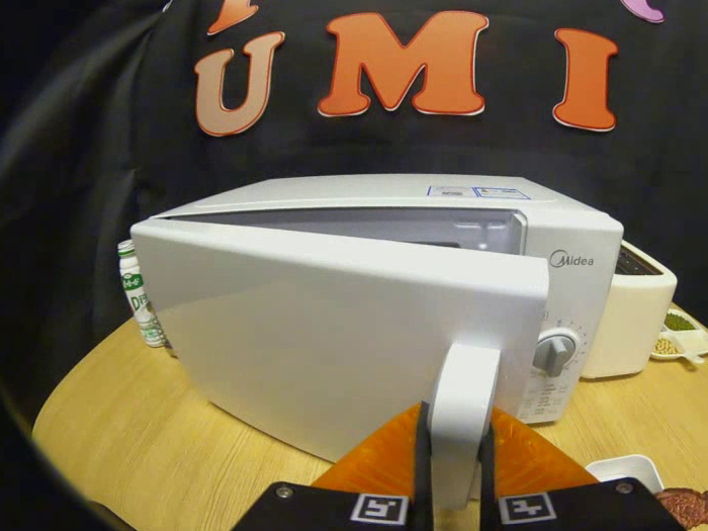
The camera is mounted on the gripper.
* **farther of the white boxy microwave at column 401, row 300 and the small dish at column 684, row 341:** The small dish.
* **the tray at column 628, row 469 depth:** 16 centimeters.
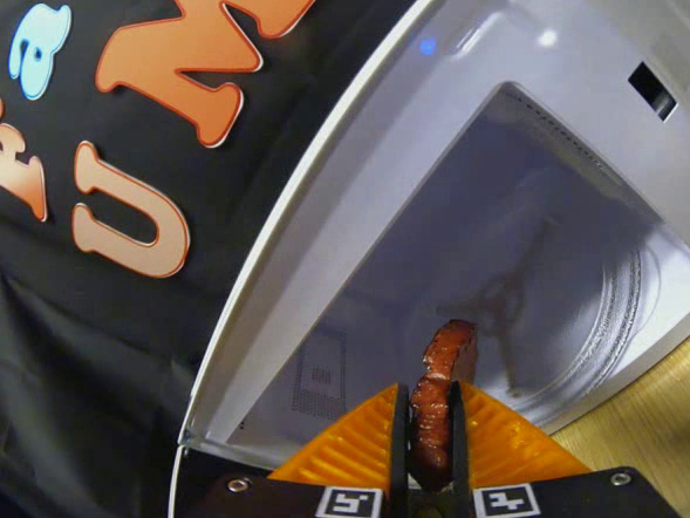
* **farther of point column 136, row 73 and point column 189, row 246:** Point column 189, row 246.
* **point column 305, row 127 depth:** 54 centimeters.
